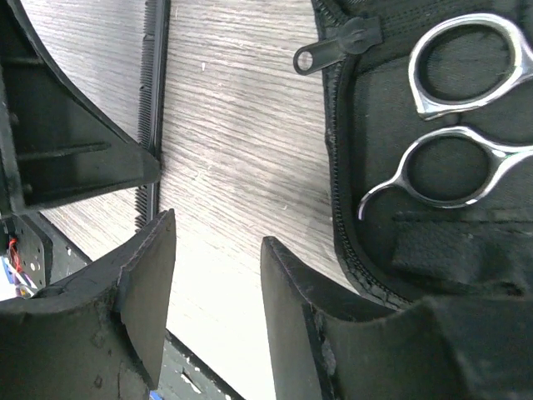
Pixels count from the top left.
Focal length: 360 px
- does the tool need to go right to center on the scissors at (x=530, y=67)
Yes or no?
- Yes.
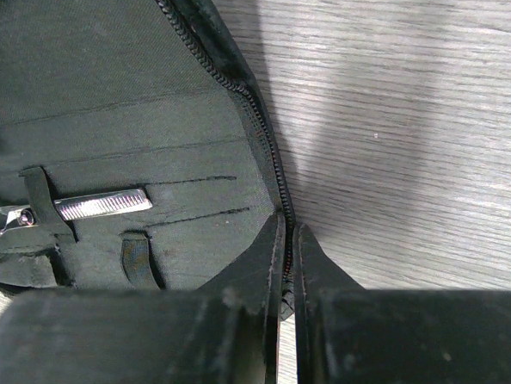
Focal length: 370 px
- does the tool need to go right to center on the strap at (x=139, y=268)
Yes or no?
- No.
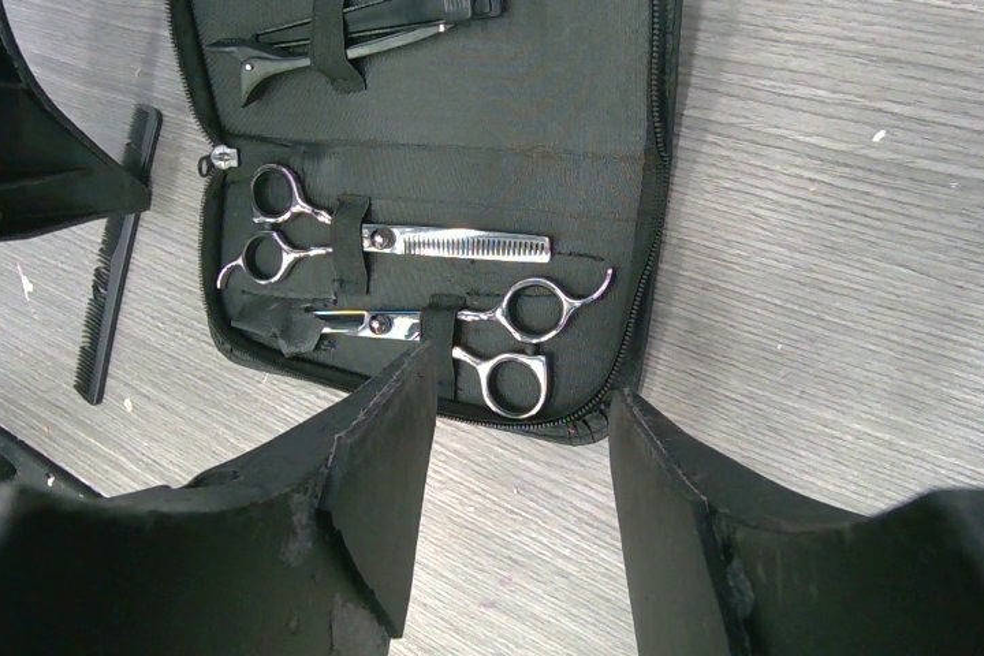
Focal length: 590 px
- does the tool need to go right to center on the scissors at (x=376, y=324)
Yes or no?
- No.
